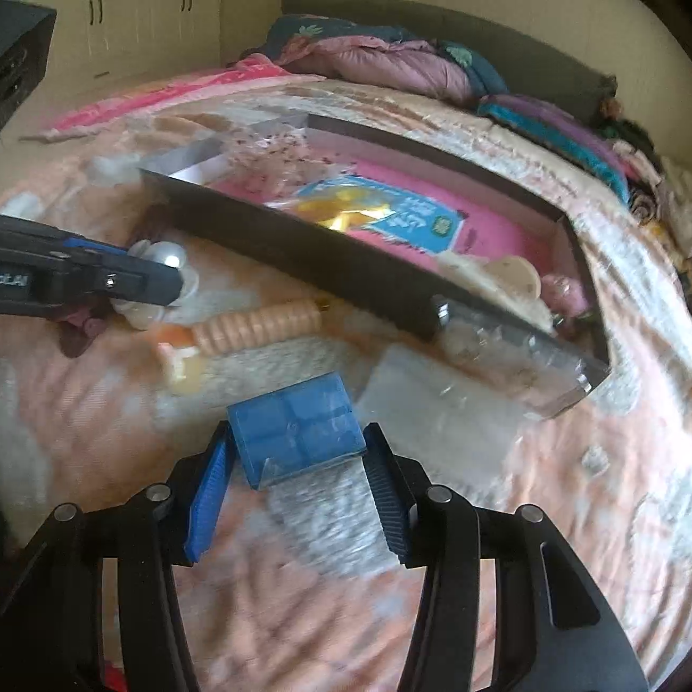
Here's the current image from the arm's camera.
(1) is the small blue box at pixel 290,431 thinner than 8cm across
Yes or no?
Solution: yes
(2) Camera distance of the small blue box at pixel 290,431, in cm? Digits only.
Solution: 10.3
